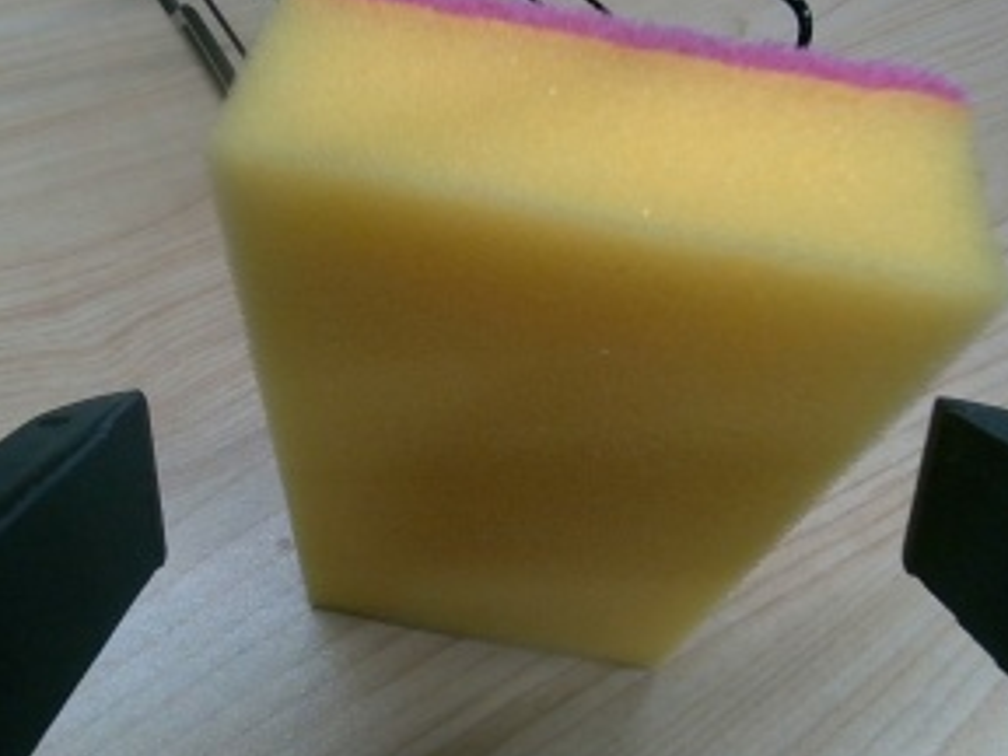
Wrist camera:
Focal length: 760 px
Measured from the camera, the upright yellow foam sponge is 0.072 meters away.
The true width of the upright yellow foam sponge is 0.069 meters.
